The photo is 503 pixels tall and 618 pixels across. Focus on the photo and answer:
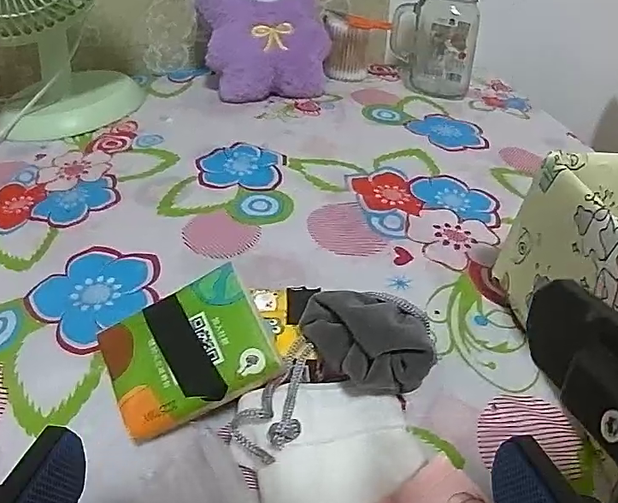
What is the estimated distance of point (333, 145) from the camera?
18.69 inches

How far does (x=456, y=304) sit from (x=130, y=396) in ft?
0.639

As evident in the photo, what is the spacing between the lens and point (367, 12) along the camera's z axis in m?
0.665

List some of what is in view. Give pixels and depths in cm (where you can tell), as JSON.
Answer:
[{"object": "cotton swab tub", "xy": [349, 48], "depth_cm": 60.4}, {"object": "glass mug jar", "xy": [447, 39]}, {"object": "purple plush", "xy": [263, 22], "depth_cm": 52.5}, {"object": "grey sock", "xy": [374, 339], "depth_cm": 21.6}, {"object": "green tissue pack", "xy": [186, 352], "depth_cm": 21.3}, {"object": "white drawstring pouch", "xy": [340, 493], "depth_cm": 18.3}]

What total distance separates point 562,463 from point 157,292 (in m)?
0.242

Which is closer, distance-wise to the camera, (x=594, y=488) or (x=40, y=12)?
(x=594, y=488)

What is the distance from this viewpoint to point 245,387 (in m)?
0.208

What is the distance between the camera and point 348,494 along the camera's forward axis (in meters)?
0.183

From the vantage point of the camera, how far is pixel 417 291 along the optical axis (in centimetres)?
31.5

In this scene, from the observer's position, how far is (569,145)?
1.713 ft

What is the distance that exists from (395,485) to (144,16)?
61.8cm

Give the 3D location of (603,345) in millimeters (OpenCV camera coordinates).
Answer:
(52, 16, 81)

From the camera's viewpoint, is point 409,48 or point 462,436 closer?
point 462,436

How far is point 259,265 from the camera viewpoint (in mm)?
327

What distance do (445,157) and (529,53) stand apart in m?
0.426

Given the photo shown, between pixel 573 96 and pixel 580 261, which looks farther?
pixel 573 96

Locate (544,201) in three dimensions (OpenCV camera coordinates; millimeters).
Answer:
(123, -27, 255)

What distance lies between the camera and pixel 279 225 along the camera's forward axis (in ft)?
1.192
